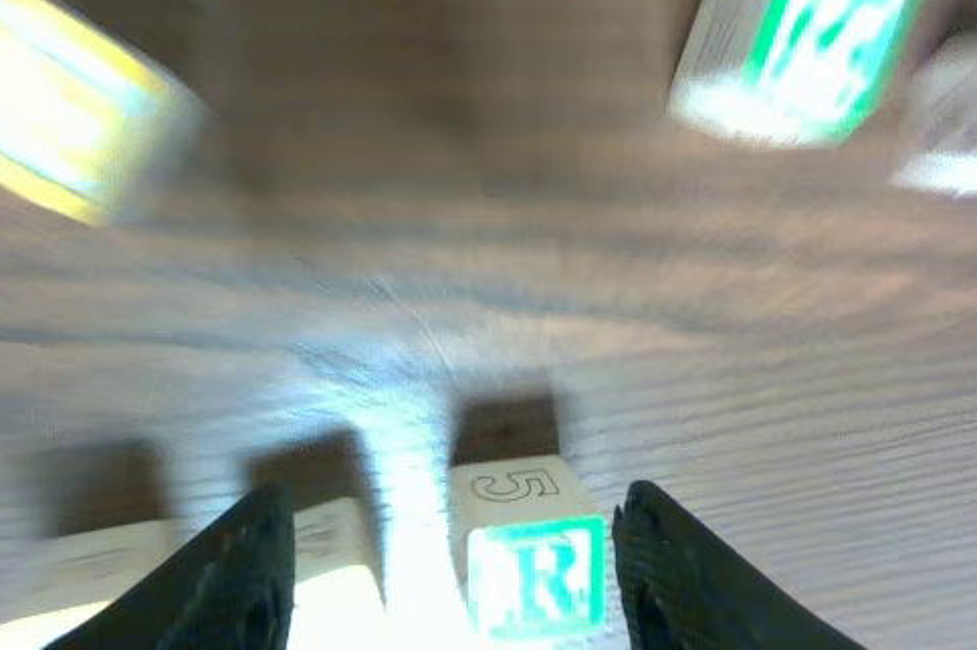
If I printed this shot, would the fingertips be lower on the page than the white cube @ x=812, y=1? yes
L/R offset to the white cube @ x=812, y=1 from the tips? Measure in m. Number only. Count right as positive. +0.069
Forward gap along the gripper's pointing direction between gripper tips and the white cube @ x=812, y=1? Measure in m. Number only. 0.064
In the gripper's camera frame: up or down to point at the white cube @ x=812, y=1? up
